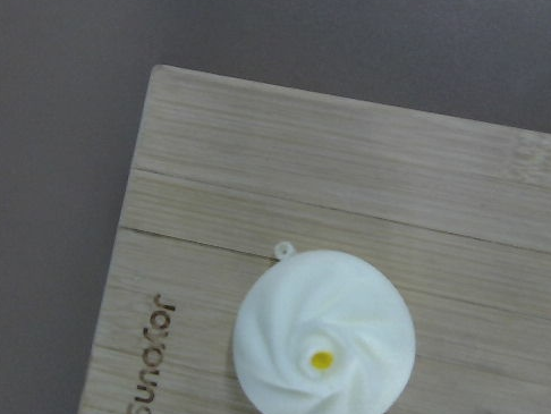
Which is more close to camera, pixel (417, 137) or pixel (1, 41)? Pixel (417, 137).
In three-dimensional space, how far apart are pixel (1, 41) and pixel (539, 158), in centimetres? 21.9 centimeters.
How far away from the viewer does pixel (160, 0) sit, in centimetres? 21.6 centimeters.
